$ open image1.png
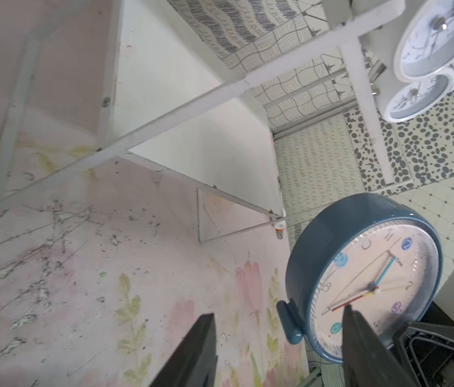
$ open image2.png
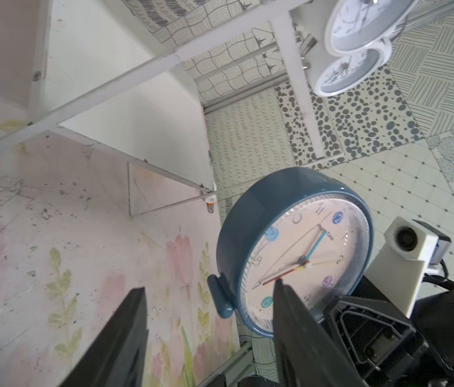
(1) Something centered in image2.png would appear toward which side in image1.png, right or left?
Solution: right
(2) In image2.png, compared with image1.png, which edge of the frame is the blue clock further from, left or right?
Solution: right
